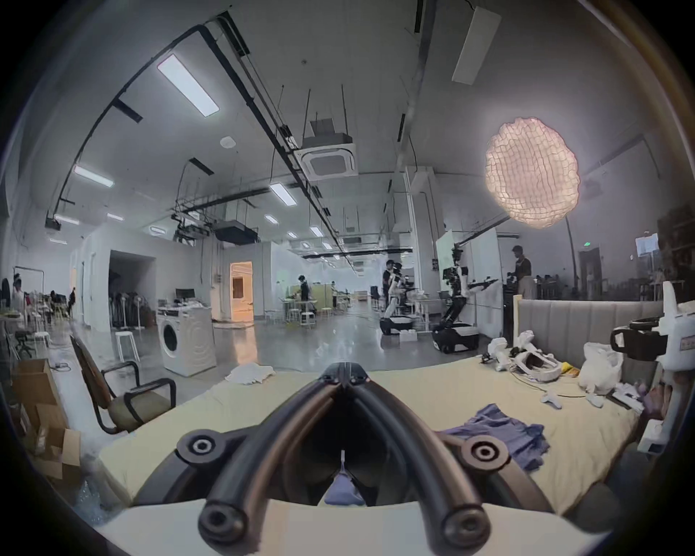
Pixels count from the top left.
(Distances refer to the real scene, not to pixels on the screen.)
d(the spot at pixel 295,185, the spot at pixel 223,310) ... 527 centimetres
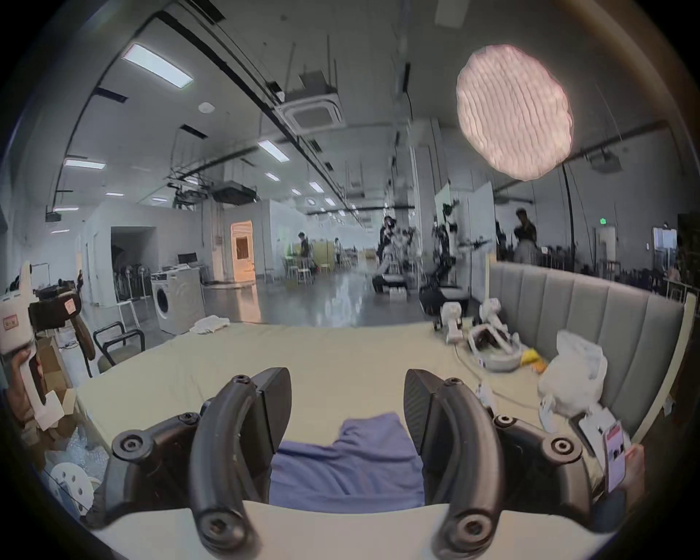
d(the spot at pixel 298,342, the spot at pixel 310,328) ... 21 centimetres
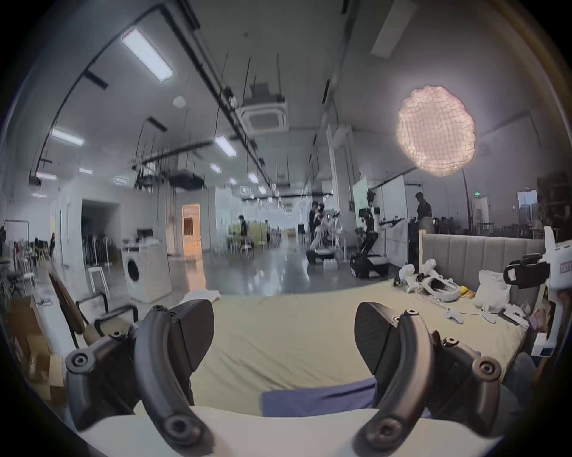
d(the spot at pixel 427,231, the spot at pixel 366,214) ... 155 centimetres
